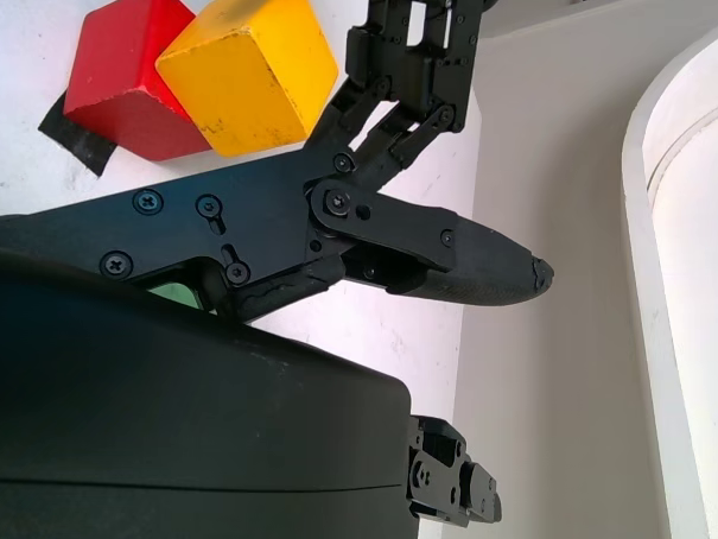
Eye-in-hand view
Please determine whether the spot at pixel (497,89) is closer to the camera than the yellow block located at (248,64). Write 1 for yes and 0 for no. 0
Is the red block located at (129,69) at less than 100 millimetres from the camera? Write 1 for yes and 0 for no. 0
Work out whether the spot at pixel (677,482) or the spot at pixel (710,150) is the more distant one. The spot at pixel (710,150)
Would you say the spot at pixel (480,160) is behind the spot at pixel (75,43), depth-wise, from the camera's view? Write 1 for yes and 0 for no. 1
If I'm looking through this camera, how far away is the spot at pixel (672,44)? 1176 millimetres
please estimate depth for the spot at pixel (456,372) 705 millimetres
